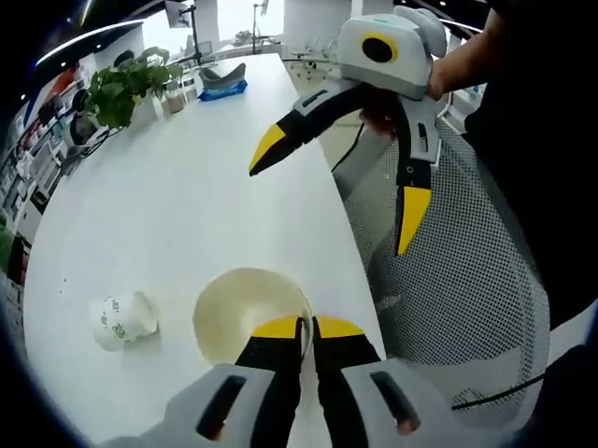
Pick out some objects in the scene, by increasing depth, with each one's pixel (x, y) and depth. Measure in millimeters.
- white paper cup: [230, 308]; 113 mm
- glass jar: [175, 96]; 469 mm
- gray curved object: [211, 80]; 488 mm
- blue plastic packet: [240, 87]; 546 mm

